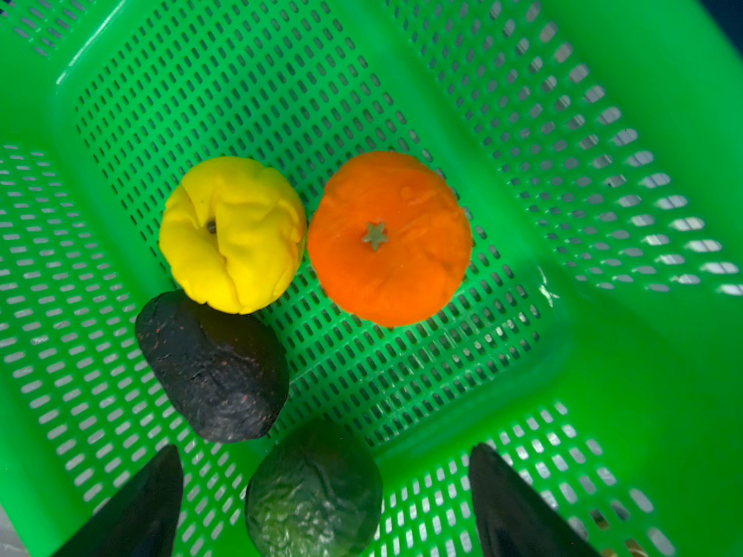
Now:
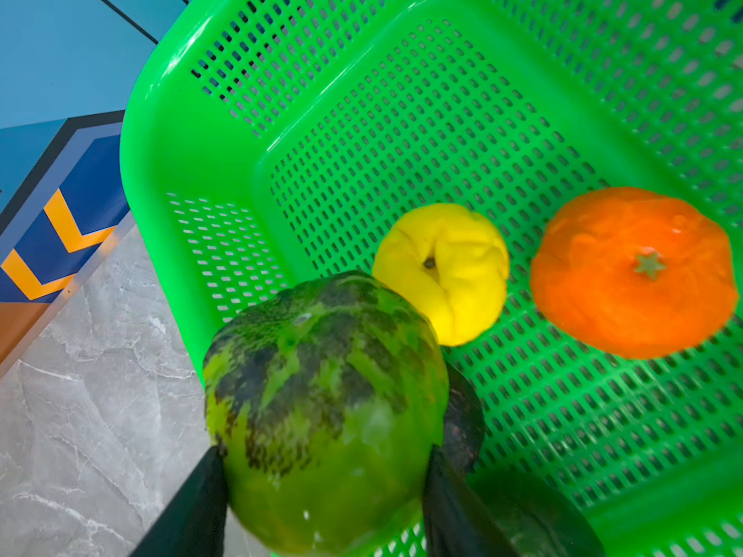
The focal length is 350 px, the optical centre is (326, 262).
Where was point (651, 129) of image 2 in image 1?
[447, 79]
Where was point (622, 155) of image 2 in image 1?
[429, 105]
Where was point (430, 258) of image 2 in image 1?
[211, 221]
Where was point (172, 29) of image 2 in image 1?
out of view
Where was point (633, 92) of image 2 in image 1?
[430, 35]
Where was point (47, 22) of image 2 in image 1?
out of view
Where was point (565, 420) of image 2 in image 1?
[371, 369]
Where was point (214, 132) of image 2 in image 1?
out of view
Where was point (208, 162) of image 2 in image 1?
out of view
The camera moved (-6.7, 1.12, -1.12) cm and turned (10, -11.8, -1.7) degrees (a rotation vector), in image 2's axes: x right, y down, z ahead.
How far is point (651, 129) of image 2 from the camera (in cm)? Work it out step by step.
Same point in image 1: (447, 79)
Lens distortion: small, but non-square pixels can throw off triangulation
Depth ≈ 17.1 cm
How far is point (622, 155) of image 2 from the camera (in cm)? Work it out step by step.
Same point in image 1: (429, 105)
Lens distortion: small, but non-square pixels can throw off triangulation
Depth ≈ 18.6 cm
